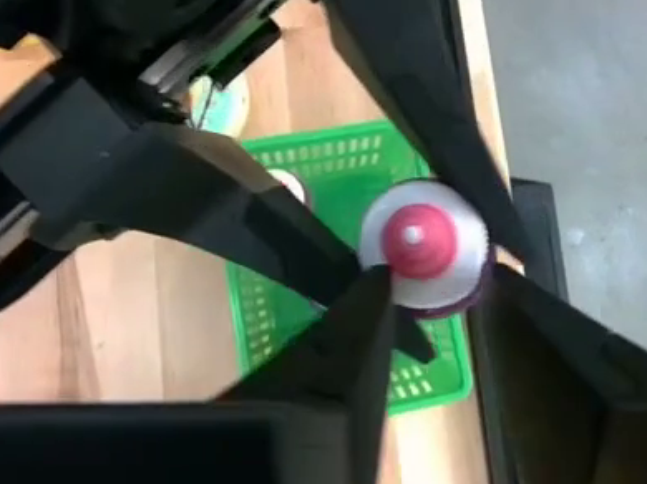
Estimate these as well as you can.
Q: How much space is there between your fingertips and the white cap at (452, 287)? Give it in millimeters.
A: 6 mm
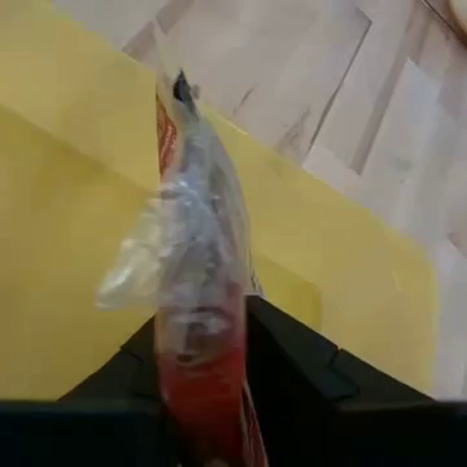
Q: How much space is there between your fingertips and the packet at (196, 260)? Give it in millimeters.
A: 44 mm
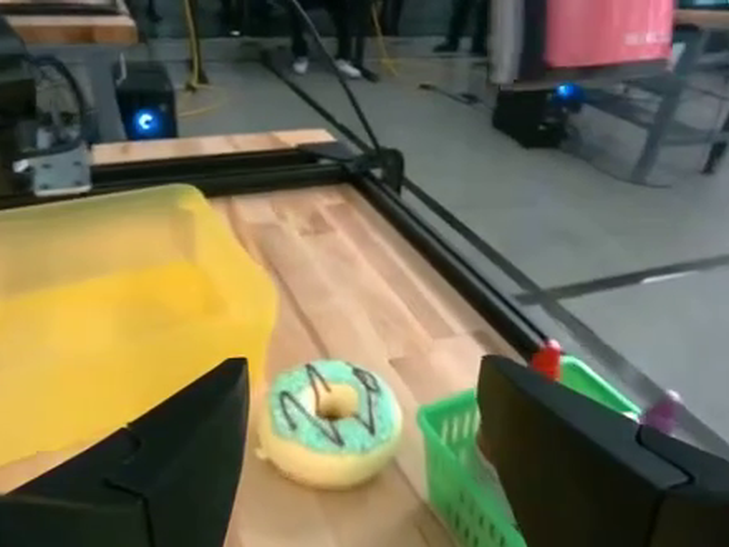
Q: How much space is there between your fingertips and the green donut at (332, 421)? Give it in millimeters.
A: 199 mm
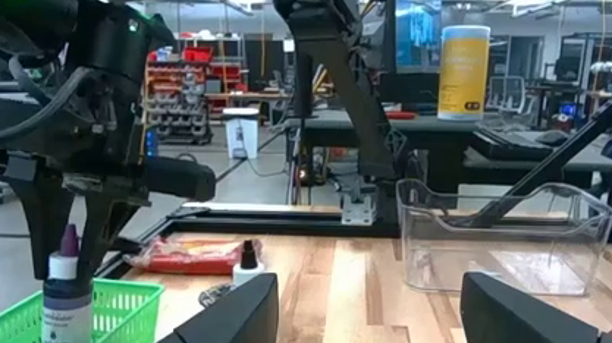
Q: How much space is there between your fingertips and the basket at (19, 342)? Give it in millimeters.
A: 410 mm
